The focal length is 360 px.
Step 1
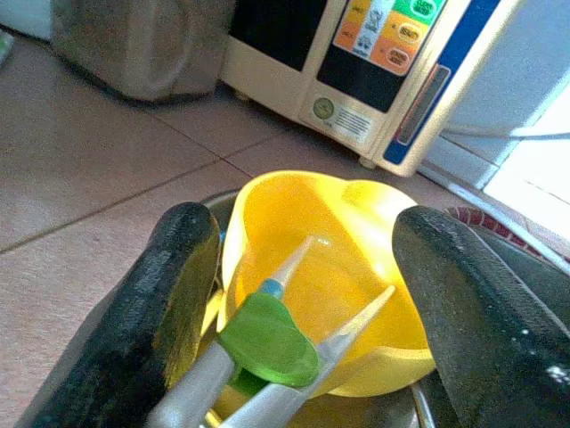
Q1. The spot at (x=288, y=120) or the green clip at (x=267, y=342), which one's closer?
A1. green clip at (x=267, y=342)

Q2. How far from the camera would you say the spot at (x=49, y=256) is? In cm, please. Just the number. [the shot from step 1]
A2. 16.1

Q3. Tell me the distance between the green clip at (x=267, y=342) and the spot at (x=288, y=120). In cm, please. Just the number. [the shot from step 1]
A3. 32.7

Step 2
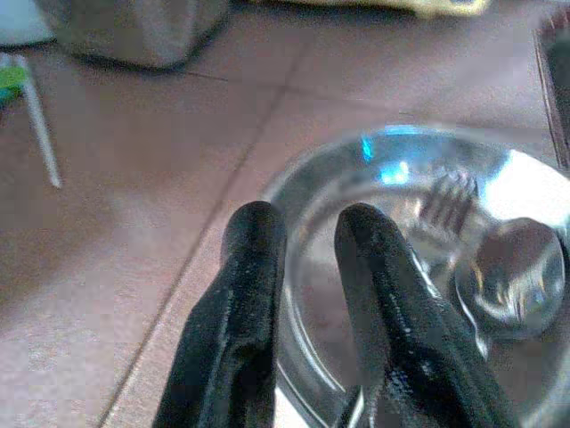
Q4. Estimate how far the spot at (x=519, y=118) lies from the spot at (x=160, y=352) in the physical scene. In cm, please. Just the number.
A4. 26.0

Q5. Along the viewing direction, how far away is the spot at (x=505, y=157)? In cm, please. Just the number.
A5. 17.3

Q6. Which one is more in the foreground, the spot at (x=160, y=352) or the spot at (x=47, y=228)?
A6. spot at (x=160, y=352)

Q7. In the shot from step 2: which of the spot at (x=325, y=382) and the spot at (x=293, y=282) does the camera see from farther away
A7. spot at (x=293, y=282)

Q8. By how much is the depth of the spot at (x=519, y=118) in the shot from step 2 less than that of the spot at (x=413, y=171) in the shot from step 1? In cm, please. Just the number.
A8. 9.0

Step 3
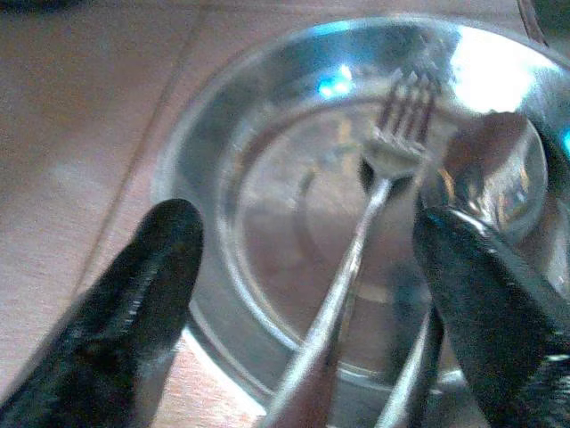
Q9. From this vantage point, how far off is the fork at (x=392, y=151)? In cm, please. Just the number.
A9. 15.3

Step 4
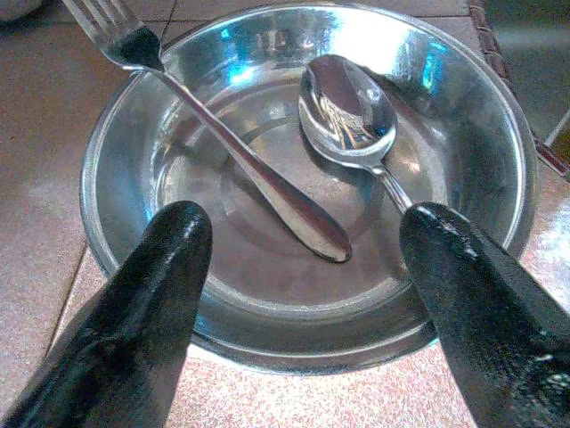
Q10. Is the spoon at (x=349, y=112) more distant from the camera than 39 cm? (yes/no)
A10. No

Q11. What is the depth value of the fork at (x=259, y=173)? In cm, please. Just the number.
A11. 15.1

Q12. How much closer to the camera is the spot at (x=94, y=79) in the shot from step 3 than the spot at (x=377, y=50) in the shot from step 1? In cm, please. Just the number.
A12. 8.5

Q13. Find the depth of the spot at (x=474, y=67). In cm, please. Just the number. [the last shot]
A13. 14.6

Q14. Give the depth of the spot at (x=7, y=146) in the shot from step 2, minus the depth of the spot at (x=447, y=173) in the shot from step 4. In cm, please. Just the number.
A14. 8.4

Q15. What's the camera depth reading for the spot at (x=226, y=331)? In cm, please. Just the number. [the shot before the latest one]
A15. 11.1

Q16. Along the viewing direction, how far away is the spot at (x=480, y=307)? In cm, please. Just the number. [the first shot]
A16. 6.6

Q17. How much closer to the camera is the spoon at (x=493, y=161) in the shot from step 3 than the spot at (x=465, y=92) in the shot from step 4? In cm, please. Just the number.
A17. 2.3

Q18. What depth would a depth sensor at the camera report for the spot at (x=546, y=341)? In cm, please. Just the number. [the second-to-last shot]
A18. 5.8

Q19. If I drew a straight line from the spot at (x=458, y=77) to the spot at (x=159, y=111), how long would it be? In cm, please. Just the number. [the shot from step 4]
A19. 13.2

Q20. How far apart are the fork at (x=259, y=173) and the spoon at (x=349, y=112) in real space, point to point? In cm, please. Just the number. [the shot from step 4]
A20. 5.0

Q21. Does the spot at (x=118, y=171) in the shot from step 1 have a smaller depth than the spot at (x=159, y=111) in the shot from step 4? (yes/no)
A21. No

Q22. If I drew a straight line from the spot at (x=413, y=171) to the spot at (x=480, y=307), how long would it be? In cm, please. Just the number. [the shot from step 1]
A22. 28.1

